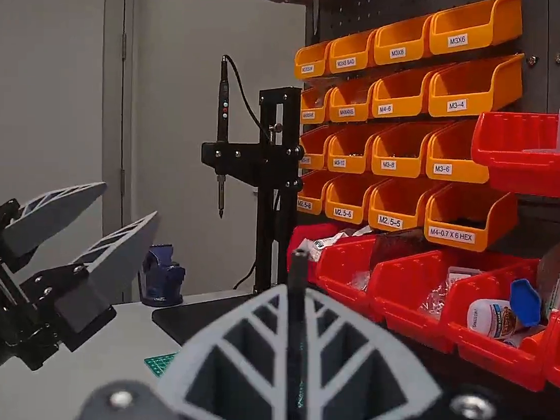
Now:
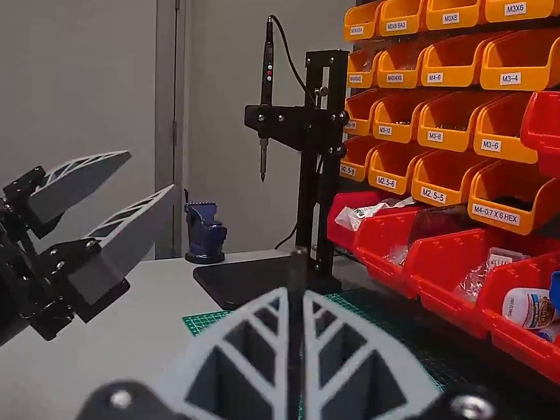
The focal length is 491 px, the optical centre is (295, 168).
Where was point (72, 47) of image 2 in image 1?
[16, 97]
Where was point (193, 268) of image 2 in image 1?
[151, 311]
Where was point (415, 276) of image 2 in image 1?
[379, 298]
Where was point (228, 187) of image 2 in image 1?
[186, 228]
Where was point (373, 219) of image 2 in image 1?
[333, 248]
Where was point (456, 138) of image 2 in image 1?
[409, 165]
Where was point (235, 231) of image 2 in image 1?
[192, 272]
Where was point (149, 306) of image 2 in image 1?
[109, 350]
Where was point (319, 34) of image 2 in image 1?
[268, 77]
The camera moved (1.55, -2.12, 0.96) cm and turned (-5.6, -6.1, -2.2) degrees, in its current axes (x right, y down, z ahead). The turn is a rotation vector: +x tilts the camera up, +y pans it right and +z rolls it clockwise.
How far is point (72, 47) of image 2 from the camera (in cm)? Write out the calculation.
Match in image 1: (16, 97)
Lens distortion: too large to triangulate
Depth ≈ 210.3 cm
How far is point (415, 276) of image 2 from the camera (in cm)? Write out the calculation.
Match in image 1: (379, 298)
Lens distortion: small
Without the rotation = (379, 298) rotated by (5.6, 6.1, 2.2) degrees = (427, 254)
Disparity in y = 254 - 276 = -22 px
Pixels from centre = 254 - 168 = 86 px
Depth = (focal length × move down - pixels from centre × move ahead) / disparity = (491 × (-2.12) - 86 × 0.96) / (-22) = (-1040.92 - 82.56) / (-22) = -1123.48 / (-22) = 51.1 cm
